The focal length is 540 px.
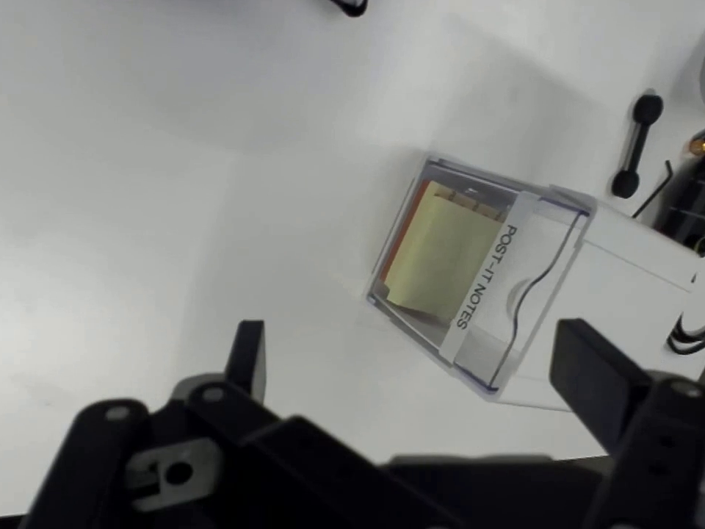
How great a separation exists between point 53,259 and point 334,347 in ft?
0.65

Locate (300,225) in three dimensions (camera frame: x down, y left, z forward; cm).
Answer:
(-2.5, 3.3, 34.2)

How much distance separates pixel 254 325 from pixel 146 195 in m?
0.17

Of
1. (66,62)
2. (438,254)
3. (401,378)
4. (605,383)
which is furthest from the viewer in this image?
(401,378)

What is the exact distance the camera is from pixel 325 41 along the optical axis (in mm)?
305

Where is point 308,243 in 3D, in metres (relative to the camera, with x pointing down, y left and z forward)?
(-0.014, 0.029, 0.350)

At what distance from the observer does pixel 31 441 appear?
30.7 centimetres

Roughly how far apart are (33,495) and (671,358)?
2.224ft

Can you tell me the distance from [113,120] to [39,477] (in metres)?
0.22

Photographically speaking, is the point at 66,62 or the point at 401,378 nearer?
the point at 66,62

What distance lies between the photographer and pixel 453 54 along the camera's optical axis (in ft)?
1.16

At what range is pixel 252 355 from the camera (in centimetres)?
13.1

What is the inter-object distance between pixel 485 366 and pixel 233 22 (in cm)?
22.5

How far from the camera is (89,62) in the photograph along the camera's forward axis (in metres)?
0.25

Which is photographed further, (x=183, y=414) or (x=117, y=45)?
(x=117, y=45)

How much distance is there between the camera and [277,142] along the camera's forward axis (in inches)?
12.34

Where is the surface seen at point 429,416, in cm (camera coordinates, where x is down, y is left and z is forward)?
(13.5, -6.7, 48.2)

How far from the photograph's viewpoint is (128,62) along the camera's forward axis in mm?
258

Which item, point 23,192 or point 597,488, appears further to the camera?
point 23,192

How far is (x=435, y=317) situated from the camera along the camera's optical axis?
37.9cm

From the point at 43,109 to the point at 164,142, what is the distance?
0.06m

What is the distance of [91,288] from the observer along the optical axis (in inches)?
11.43

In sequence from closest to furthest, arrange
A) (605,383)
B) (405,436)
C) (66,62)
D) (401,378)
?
(605,383) → (66,62) → (401,378) → (405,436)
